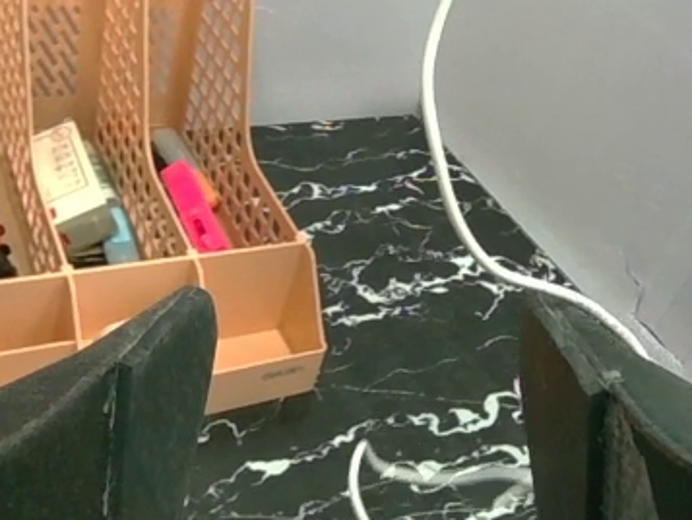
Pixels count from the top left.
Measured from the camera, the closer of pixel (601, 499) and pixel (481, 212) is pixel (601, 499).
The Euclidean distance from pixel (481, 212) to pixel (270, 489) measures 40cm.
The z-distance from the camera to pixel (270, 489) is 55cm.
